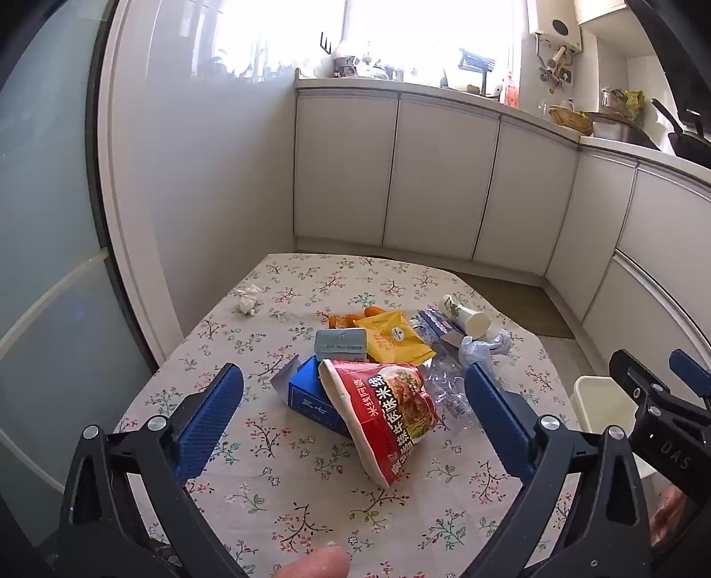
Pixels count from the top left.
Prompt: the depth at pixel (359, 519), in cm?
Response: It's 19.2 centimetres away.

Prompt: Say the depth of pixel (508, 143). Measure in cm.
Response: It's roughly 83.8 centimetres from the lens.

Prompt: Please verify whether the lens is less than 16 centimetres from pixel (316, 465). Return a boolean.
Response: false

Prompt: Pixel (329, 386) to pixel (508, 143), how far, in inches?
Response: Best guess: 42.9 inches.

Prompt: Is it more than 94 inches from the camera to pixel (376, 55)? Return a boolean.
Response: false

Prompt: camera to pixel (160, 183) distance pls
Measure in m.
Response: 0.399 metres.

